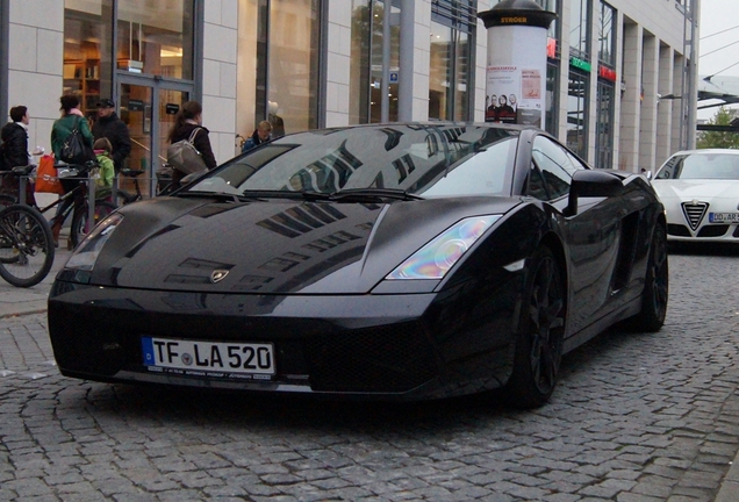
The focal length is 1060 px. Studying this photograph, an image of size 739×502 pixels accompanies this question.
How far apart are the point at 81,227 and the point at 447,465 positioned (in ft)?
25.0

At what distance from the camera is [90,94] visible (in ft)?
48.2

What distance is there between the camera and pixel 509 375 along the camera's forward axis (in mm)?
4102

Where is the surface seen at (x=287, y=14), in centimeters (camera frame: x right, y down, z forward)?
(-150, -433, 1947)

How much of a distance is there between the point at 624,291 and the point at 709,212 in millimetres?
8222

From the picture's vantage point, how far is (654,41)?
5000cm

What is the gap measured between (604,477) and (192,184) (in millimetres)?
2467

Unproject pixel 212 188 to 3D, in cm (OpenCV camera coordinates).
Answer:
(-72, -29, 489)

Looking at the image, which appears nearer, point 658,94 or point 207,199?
point 207,199

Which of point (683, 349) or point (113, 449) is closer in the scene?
point (113, 449)

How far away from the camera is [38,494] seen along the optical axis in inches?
125

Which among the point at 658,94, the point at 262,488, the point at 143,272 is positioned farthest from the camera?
the point at 658,94

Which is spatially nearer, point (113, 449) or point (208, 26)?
point (113, 449)

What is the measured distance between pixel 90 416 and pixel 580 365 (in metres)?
2.63

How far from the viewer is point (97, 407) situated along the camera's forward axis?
4.31 meters

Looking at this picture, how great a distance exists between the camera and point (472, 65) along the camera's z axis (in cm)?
2772

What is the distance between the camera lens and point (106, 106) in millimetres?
12555

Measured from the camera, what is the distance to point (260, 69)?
1877 cm

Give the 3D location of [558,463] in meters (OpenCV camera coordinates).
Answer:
(0.65, 0.73, 3.67)

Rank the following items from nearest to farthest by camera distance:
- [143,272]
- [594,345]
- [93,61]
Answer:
1. [143,272]
2. [594,345]
3. [93,61]

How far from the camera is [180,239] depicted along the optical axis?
4.16 m

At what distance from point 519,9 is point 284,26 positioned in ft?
15.1

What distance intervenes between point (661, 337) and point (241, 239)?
11.5 feet
